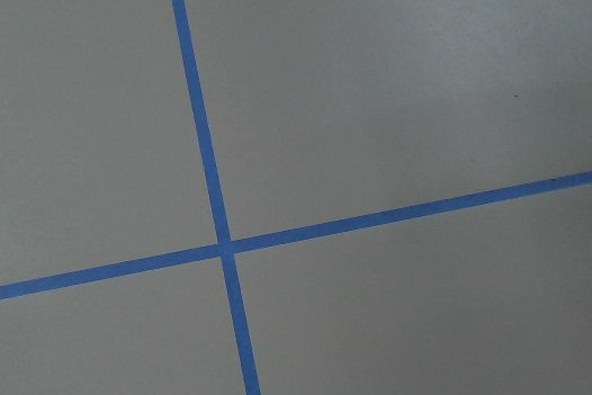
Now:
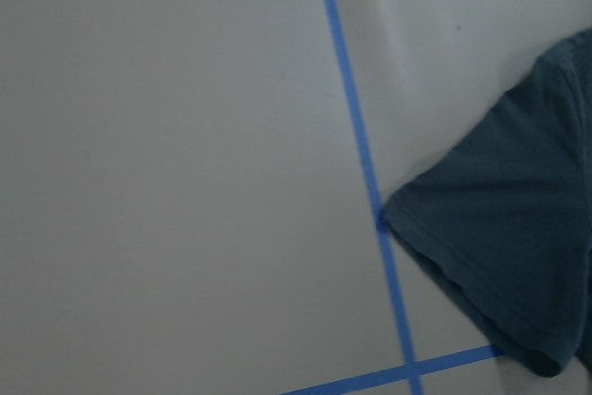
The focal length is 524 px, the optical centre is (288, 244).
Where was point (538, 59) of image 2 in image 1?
out of view
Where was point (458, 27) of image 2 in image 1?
out of view
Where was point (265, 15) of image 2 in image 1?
out of view
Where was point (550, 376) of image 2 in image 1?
out of view
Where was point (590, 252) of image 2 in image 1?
out of view
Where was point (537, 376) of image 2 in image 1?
out of view
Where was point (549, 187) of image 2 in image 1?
out of view
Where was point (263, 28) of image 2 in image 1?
out of view
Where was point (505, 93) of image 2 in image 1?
out of view
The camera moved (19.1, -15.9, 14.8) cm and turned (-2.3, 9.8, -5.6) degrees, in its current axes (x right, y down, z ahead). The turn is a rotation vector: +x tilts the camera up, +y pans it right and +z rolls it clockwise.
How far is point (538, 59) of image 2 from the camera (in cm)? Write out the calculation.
Match in image 1: out of view, so can't triangulate
Depth ≈ 42.4 cm
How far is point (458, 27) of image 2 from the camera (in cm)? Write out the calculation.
Match in image 1: out of view, so can't triangulate
Depth ≈ 40.8 cm
